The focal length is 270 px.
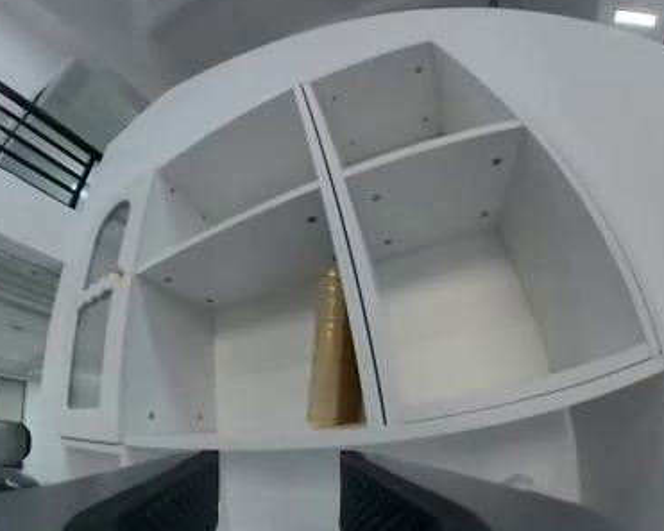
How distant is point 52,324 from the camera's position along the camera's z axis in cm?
103.4

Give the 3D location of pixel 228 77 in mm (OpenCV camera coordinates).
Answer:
(-586, -1180, 1461)

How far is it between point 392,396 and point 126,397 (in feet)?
1.355

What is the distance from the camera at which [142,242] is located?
483 millimetres

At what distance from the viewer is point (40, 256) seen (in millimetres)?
1171

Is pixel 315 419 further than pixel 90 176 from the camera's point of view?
No

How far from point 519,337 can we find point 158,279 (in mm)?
682

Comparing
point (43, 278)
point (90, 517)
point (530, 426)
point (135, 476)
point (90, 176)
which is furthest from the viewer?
point (90, 176)

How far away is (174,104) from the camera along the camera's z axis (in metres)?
1.654

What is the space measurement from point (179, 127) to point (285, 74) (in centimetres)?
67.6

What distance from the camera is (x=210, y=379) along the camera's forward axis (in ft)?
1.750

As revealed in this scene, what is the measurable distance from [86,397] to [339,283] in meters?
0.523

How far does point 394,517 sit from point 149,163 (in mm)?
1743

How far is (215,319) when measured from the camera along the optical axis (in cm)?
62.1

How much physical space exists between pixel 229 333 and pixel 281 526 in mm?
438

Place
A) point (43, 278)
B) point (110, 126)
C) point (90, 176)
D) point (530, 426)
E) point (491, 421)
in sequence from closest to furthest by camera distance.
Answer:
point (491, 421)
point (530, 426)
point (43, 278)
point (90, 176)
point (110, 126)

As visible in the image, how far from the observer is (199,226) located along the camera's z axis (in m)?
0.707

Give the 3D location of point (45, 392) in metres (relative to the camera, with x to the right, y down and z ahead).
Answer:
(-1.454, 0.592, 0.812)

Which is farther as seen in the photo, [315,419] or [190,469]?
[315,419]

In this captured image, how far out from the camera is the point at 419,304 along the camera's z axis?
1.632 ft

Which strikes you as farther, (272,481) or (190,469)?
(272,481)

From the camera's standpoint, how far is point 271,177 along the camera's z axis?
0.717m

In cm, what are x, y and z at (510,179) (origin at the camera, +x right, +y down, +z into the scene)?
(28.6, -14.4, 40.5)
